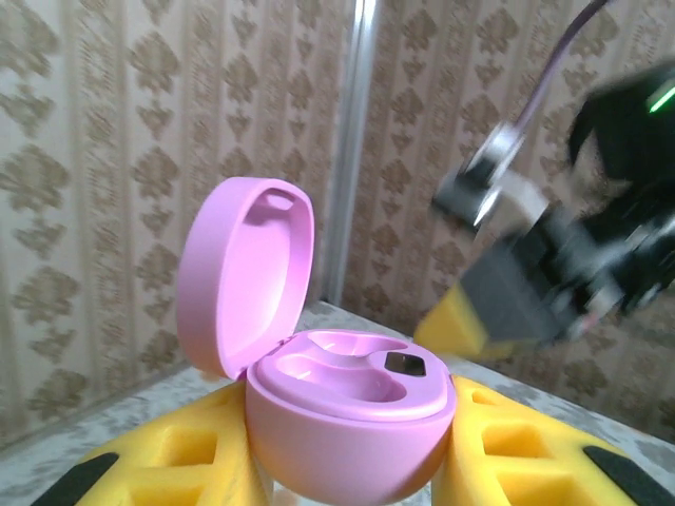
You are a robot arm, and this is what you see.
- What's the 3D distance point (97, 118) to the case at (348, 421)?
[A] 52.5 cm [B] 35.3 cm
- A
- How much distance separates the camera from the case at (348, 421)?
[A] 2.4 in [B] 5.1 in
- A
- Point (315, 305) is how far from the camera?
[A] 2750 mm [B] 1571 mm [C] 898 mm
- C
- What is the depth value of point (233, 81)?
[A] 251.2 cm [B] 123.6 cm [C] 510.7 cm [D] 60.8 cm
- D
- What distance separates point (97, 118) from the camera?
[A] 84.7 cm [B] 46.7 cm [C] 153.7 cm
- B
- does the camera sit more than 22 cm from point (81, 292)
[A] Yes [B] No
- A
